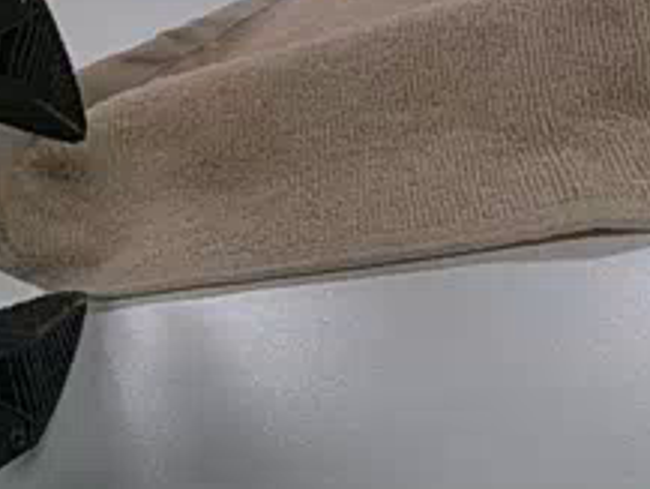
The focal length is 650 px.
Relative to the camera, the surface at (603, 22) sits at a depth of 7.9 in.
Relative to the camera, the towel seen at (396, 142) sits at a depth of 8.2 in.
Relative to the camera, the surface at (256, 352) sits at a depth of 6.8 in.
